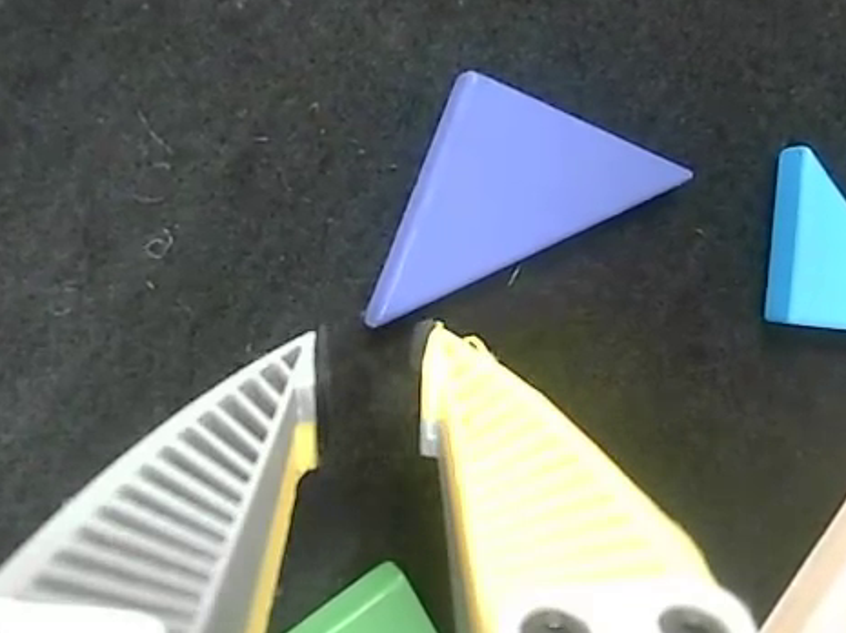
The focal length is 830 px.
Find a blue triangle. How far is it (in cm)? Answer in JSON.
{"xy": [517, 175], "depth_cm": 14.8}
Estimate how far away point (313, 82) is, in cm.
14.9
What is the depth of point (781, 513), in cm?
16.6
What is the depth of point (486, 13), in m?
0.15
